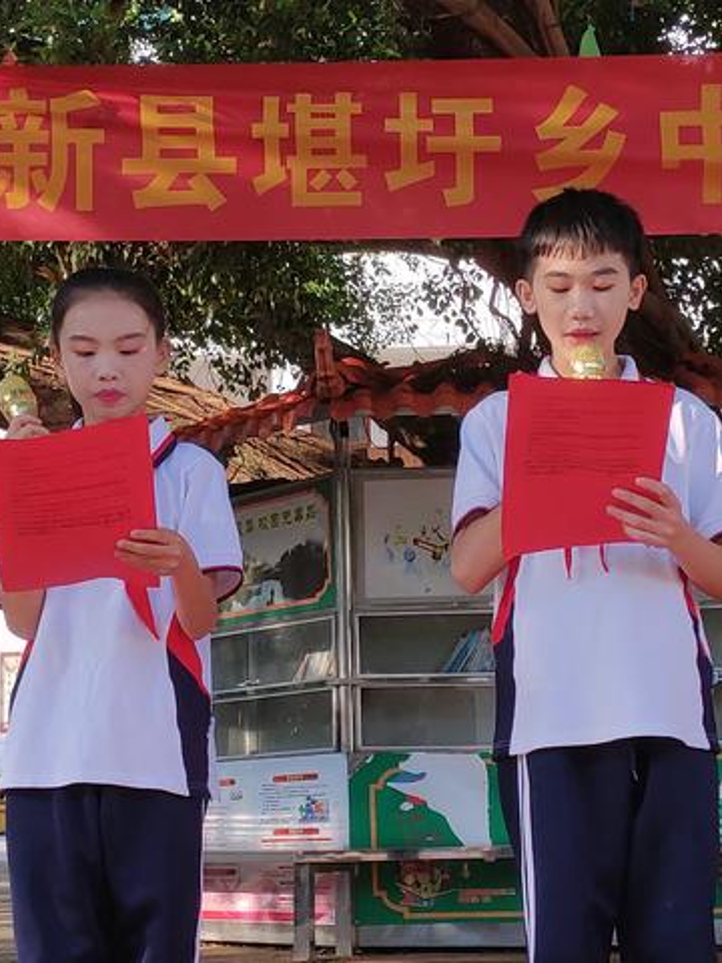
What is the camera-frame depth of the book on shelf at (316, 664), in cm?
734.4
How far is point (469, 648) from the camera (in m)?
7.219
